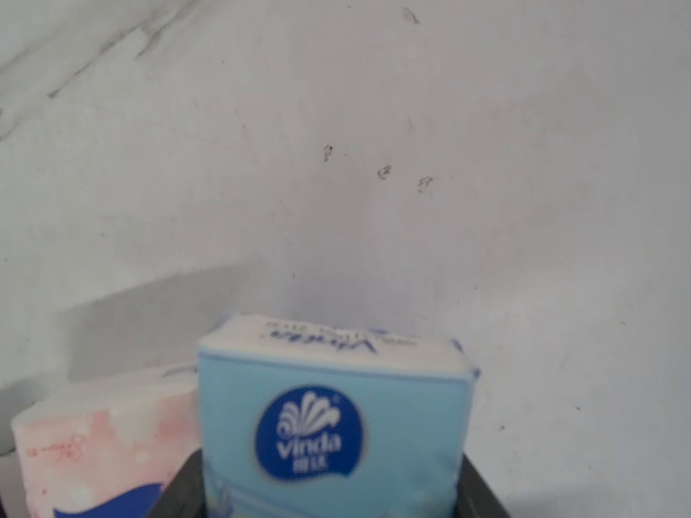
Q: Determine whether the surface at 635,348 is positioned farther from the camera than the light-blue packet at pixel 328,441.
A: yep
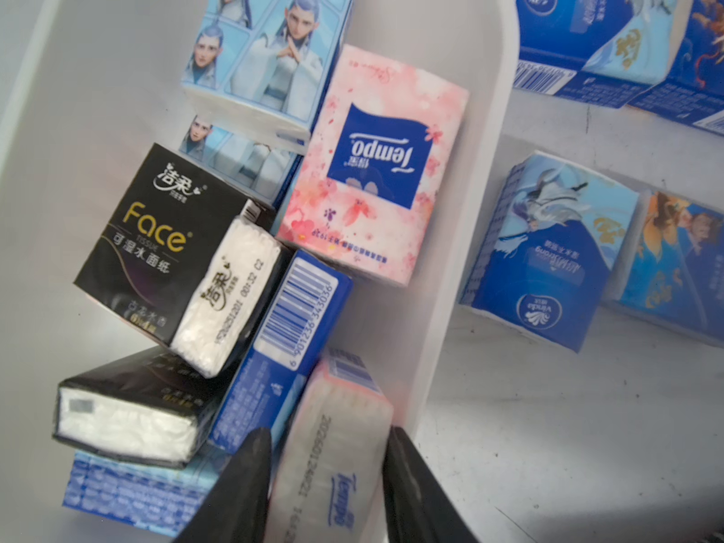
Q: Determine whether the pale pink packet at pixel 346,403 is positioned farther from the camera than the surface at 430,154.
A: nope
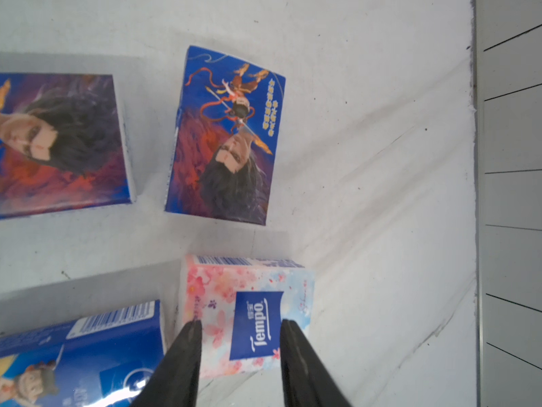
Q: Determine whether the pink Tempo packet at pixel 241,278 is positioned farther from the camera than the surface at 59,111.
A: yep
